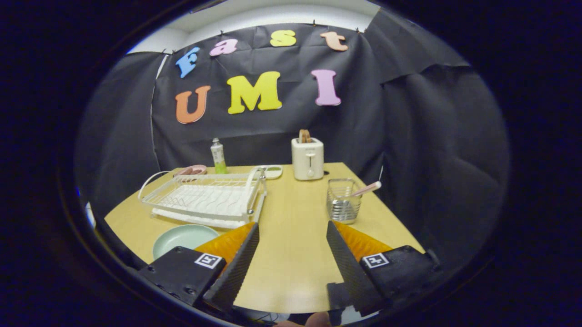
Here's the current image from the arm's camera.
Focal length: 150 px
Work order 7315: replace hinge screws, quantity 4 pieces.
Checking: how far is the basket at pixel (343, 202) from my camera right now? Approx. 30.4cm.
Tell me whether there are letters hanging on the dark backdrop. Yes, colorful letters are hanging on it.
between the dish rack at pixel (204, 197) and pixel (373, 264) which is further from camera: The dish rack at pixel (204, 197).
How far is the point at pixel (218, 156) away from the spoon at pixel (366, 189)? Approx. 64.4cm.
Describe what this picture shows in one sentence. A two-jawed gripper reaches over a light wooden table holding kitchen items, with colorful letters hanging on a black cloth behind it.
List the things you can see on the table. There is a white dish rack, a pale green plate, a white toaster, a bottle and a clear container with a utensil in it.
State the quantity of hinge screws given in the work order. 4 pieces
